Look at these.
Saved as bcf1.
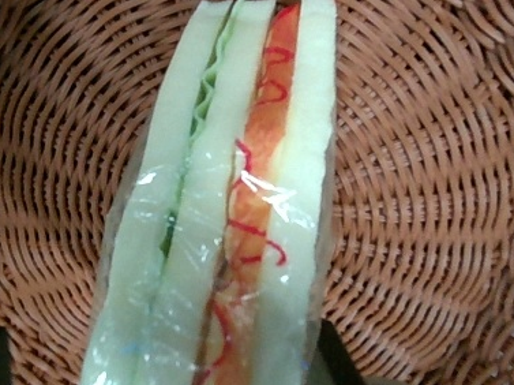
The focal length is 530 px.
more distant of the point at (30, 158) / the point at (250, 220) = the point at (30, 158)
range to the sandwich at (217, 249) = 13.0cm
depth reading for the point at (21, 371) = 23.0cm
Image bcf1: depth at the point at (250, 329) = 12.3cm
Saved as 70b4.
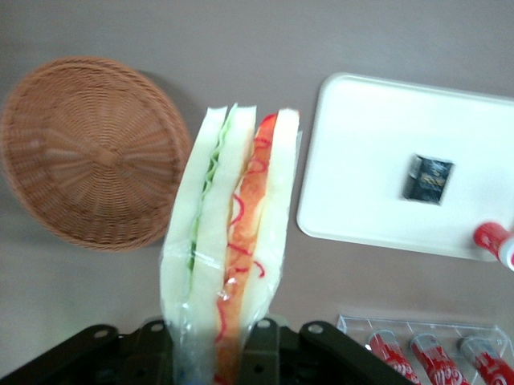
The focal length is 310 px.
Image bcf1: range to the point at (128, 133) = 20.0cm
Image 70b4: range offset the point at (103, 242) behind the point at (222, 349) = 39.7cm
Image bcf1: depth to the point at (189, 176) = 14.0cm
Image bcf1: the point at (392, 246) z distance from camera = 20.7cm
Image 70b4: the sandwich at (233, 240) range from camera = 11.6cm
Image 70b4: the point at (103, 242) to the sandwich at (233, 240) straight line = 45.9cm
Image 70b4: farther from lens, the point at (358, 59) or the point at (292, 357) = the point at (358, 59)
